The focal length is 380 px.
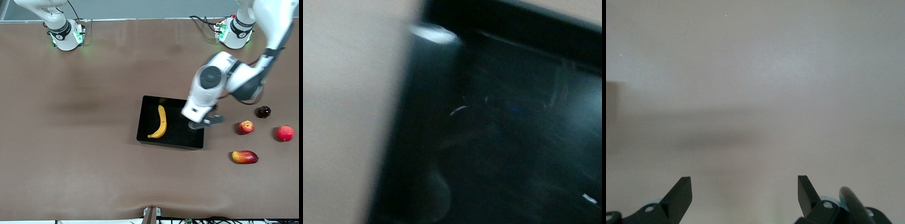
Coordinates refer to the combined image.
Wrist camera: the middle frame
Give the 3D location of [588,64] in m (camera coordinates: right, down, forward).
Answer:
(0.113, -0.040, 0.310)

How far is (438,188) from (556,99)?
0.429 ft

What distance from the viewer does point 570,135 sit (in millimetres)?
316

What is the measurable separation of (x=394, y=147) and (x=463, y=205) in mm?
110

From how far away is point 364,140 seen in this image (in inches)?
13.86

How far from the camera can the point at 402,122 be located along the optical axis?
25.8 centimetres

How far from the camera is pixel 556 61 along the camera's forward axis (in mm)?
316

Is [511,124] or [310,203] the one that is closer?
[511,124]

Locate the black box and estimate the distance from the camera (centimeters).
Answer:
[504, 157], 32.7 centimeters

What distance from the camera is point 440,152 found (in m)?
0.337

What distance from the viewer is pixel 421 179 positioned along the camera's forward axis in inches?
13.44

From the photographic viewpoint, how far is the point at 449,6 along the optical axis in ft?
0.916

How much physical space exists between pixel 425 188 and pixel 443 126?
0.196ft

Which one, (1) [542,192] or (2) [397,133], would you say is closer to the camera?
(2) [397,133]

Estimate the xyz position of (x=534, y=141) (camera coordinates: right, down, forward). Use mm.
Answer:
(71, 26, 322)

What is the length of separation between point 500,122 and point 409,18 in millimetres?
119

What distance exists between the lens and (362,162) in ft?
1.160
